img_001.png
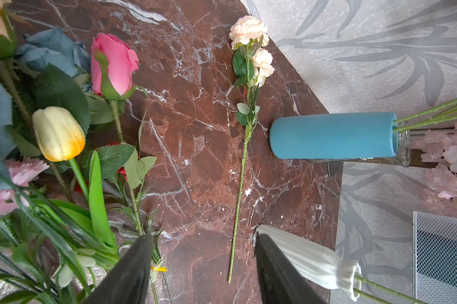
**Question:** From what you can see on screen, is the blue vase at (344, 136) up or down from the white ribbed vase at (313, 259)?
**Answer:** Up.

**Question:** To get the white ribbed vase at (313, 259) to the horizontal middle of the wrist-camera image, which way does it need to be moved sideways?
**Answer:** Left.

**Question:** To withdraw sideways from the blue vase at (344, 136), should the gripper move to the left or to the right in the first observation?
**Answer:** Left.

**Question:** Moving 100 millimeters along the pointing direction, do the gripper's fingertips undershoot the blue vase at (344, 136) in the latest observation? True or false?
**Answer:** True.

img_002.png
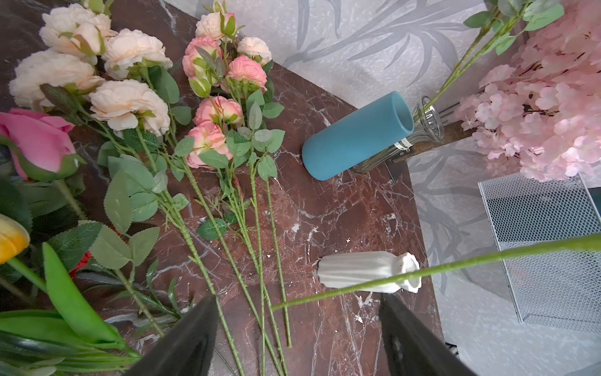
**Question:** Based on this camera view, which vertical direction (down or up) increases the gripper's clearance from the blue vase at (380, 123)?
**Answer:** Down.

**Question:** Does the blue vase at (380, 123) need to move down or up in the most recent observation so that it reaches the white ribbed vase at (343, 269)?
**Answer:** Down.

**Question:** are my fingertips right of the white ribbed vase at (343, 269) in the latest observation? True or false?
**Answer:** False.

